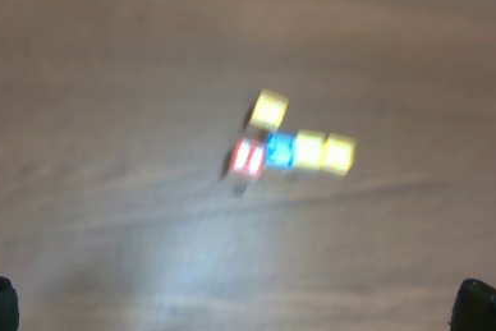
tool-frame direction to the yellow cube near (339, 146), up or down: down
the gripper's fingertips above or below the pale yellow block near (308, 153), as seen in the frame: below
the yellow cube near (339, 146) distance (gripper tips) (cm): 35.7
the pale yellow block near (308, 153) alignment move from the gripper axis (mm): right: 80, down: 111
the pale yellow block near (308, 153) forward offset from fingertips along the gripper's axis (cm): 30.7
